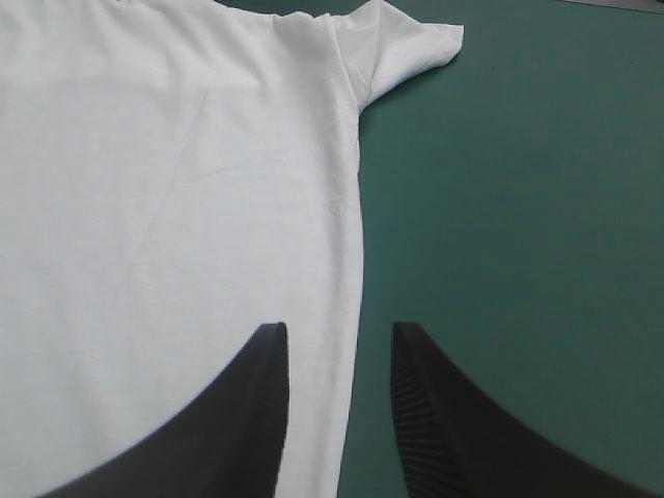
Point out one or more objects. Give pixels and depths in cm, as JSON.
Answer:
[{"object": "T-shirt", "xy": [176, 188], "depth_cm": 39.5}]

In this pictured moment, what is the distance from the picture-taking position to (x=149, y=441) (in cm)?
7.3

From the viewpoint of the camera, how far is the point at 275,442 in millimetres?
104

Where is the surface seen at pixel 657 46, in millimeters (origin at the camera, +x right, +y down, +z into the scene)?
(341, -187, 541)

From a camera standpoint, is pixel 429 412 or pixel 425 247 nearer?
pixel 429 412

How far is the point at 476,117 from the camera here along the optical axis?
46.2 cm

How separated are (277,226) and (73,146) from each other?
18.5cm

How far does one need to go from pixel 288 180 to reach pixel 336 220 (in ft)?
0.181

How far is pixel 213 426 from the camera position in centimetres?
7.7

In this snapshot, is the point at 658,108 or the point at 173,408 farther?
the point at 658,108

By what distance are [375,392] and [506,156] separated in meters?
0.237

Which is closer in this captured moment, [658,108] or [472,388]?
[472,388]

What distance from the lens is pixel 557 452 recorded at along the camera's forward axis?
6.9 cm

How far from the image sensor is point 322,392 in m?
0.306

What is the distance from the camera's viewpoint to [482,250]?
37.3cm

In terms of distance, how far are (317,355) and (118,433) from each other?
119 mm

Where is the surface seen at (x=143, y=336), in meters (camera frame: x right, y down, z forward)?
(-0.117, 0.070, 0.321)

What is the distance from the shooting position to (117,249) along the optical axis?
0.359 metres
